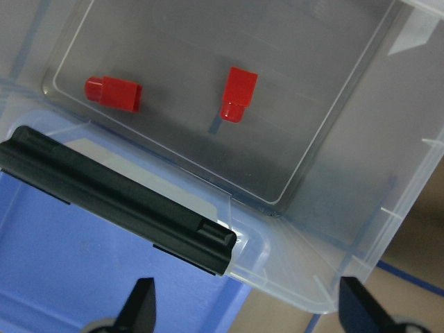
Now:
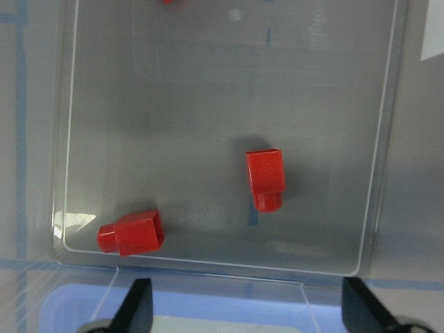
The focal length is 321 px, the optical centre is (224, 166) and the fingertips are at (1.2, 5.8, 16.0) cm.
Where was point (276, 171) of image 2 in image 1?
[248, 89]
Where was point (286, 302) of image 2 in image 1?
[214, 198]
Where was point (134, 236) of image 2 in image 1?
[117, 93]
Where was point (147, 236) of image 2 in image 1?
[127, 98]
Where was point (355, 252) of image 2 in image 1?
[281, 186]
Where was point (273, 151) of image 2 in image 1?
[252, 74]
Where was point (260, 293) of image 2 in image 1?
[197, 185]
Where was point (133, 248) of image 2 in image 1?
[112, 102]
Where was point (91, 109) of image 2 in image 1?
out of view
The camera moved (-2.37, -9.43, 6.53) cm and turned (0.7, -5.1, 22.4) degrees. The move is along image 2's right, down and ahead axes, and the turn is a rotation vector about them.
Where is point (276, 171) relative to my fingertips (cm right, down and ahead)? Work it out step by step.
In image 1: (248, 89)
Lens distortion: small
Corrected for the turn = (248, 89) rotated by (-0.7, 5.1, -22.4) degrees = (245, 84)
Parallax in y = 84 - 171 = -87 px
Pixels from centre = 84 - 166 = -82 px
Depth = (focal length * move down - pixels from centre * move ahead) / parallax = (321 * (-9.43) - (-82) * 6.53) / (-87) = (-3027.03 - (-535.46)) / (-87) = -2491.57 / (-87) = 28.6 cm
Right of the camera = (x - centre x) * depth / focal length = (276 - 224) * 28.6 / 321 = 4.6 cm
Down from the camera = (y - centre y) * depth / focal length = (171 - 166) * 28.6 / 321 = 0.4 cm
From the fingertips = (right, down, depth) - fingertips = (4.6, 0.4, 28.6) - (1.2, 5.8, 16.0) = (3.4, -5.4, 12.6) cm
Between the fingers? no
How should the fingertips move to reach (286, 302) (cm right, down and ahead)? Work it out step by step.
In image 1: (214, 198)
Lens distortion: small
Corrected for the turn = (214, 198) rotated by (-0.7, 5.1, -22.4) degrees = (256, 198)
Parallax in y = 198 - 302 = -104 px
Pixels from centre = 198 - 166 = 32 px
Depth = (focal length * move down - pixels from centre * move ahead) / parallax = (321 * (-9.43) - 32 * 6.53) / (-104) = (-3027.03 - 208.96) / (-104) = -3235.99 / (-104) = 31.1 cm
Right of the camera = (x - centre x) * depth / focal length = (286 - 224) * 31.1 / 321 = 6.0 cm
Down from the camera = (y - centre y) * depth / focal length = (302 - 166) * 31.1 / 321 = 13.2 cm
From the fingertips = (right, down, depth) - fingertips = (6.0, 13.2, 31.1) - (1.2, 5.8, 16.0) = (4.8, 7.4, 15.1) cm
Between the fingers? no
